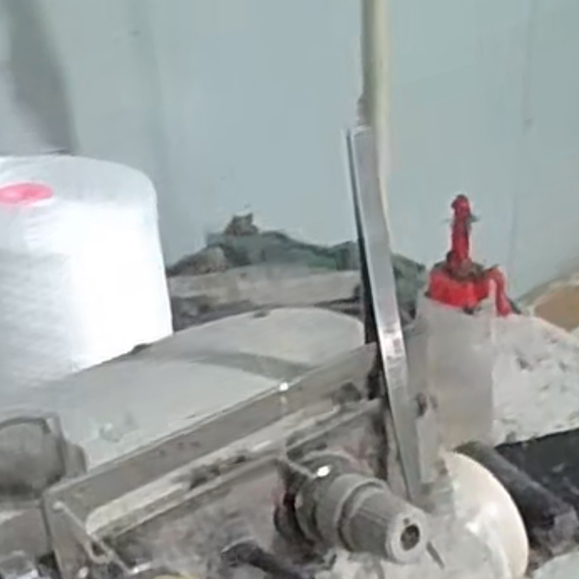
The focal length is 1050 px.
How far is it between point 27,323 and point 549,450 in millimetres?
291

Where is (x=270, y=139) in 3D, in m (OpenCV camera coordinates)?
(-0.014, -0.119, 0.865)

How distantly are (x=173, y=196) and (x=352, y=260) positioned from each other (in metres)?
0.20

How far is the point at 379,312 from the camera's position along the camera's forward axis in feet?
1.06

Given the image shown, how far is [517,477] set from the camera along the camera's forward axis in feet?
1.75

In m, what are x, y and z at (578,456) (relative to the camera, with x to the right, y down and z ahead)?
(0.164, 0.094, 0.579)

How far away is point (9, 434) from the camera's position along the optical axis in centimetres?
30.5

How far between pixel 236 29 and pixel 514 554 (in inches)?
20.14

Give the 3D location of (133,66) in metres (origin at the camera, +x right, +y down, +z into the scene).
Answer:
(-0.114, -0.164, 0.808)

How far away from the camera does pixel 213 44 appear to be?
82.5 cm

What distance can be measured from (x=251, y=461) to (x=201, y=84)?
56.5cm

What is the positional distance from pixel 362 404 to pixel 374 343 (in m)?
0.02

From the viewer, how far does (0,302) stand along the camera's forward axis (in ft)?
1.64

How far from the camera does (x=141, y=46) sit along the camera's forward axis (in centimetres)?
80.4

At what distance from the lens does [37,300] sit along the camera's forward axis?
0.50 metres

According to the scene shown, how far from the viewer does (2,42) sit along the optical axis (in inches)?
28.91

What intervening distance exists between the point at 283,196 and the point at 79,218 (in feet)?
1.23

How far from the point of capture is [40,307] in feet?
1.64
